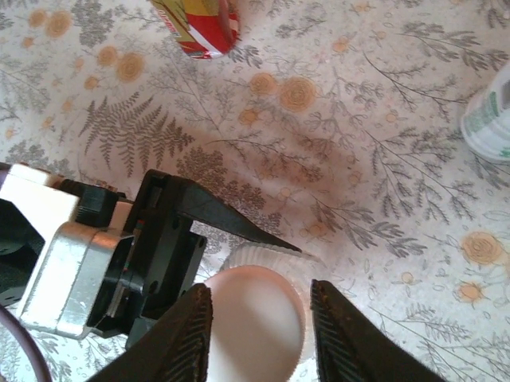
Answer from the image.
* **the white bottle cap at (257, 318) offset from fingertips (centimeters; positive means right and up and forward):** 0, -1, 0
